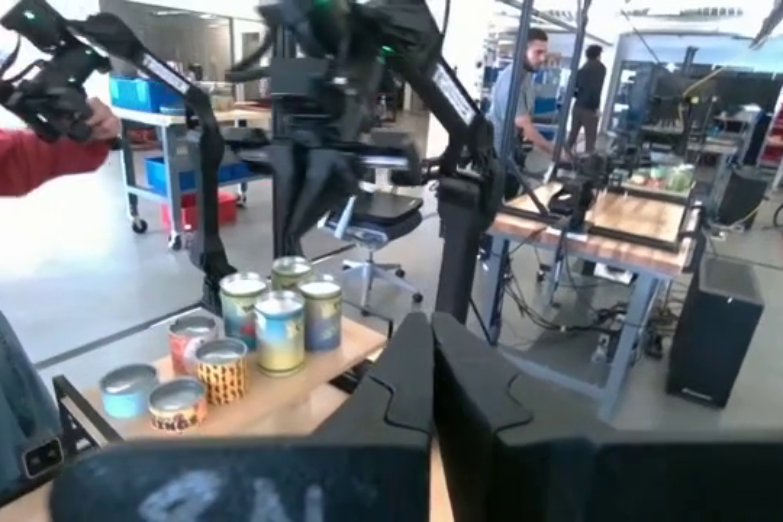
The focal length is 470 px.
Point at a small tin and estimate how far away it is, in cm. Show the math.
Position in the image: (279, 306)
Opposite edges: (279, 290), (281, 374)
Apparent span = √((281 - 279)² + (374 - 290)²) = 84 px
True span ≈ 11.7 cm
Distance = focal length · true span / apparent span = 470 · 11.7 / 84 = 65.5 cm
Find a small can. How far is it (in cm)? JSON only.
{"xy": [179, 396], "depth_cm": 54.3}
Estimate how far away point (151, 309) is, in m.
2.539
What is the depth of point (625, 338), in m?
1.843
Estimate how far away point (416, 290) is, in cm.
297.9
